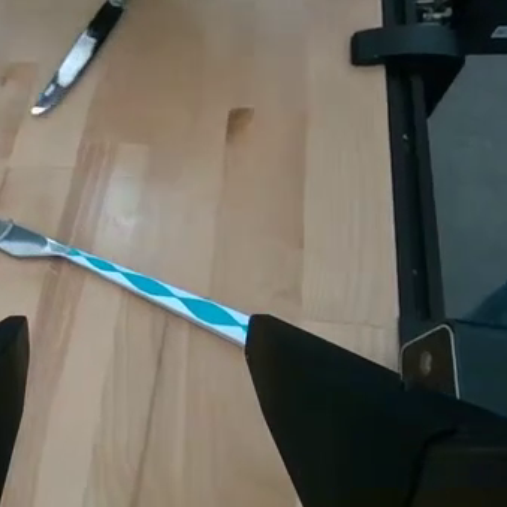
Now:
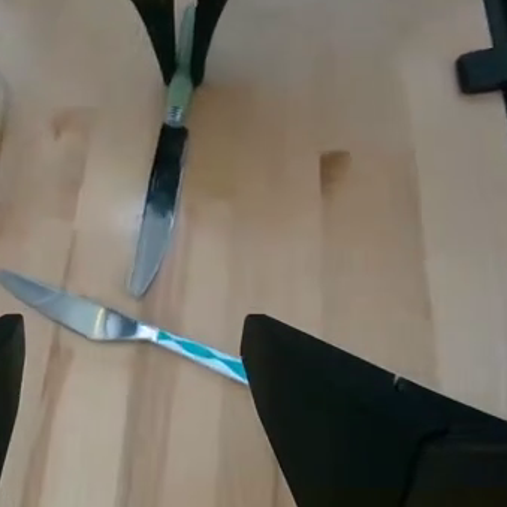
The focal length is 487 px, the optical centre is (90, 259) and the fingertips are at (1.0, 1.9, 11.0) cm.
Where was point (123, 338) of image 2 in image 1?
[39, 255]
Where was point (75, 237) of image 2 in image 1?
[8, 172]
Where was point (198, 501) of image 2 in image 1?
[86, 390]
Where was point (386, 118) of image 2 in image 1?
[288, 82]
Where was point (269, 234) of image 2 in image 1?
[178, 172]
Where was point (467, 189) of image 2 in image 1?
[345, 144]
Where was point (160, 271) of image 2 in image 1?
[80, 199]
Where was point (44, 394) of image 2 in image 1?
out of view
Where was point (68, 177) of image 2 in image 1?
[9, 120]
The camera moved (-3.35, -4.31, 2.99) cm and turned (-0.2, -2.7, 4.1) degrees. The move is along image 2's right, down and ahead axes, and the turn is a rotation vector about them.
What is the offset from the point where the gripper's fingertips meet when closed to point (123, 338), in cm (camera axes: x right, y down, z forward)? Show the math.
Same point in image 1: (39, 255)
Lens distortion: small
Without the rotation = (39, 255) rotated by (0.2, 2.7, -4.1) degrees = (62, 256)
Parallax in y = 256 - 338 = -82 px
Pixels from centre = 256 - 259 = -3 px
Depth = (focal length * move down - pixels from centre * move ahead) / parallax = (487 * (-4.31) - (-3) * 2.99) / (-82) = (-2098.97 - (-8.97)) / (-82) = -2090 / (-82) = 25.5 cm
Right of the camera = (x - centre x) * depth / focal length = (123 - 90) * 25.5 / 487 = 1.7 cm
Down from the camera = (y - centre y) * depth / focal length = (338 - 259) * 25.5 / 487 = 4.1 cm
Offset = (right, down, depth) - fingertips = (1.7, 4.1, 25.5) - (1.0, 1.9, 11.0) = (0.7, 2.2, 14.5) cm
Between the fingers? no
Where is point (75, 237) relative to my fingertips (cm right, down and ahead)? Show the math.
Same point in image 1: (8, 172)
Lens distortion: small
Without the rotation = (8, 172) rotated by (0.2, 2.7, -4.1) degrees = (25, 176)
Parallax in y = 176 - 237 = -61 px
Pixels from centre = 176 - 259 = -83 px
Depth = (focal length * move down - pixels from centre * move ahead) / parallax = (487 * (-4.31) - (-83) * 2.99) / (-61) = (-2098.97 - (-248.17)) / (-61) = -1850.8 / (-61) = 30.3 cm
Right of the camera = (x - centre x) * depth / focal length = (75 - 90) * 30.3 / 487 = -0.9 cm
Down from the camera = (y - centre y) * depth / focal length = (237 - 259) * 30.3 / 487 = -1.4 cm
Offset = (right, down, depth) - fingertips = (-0.9, -1.4, 30.3) - (1.0, 1.9, 11.0) = (-1.9, -3.3, 19.3) cm
Between the fingers? no
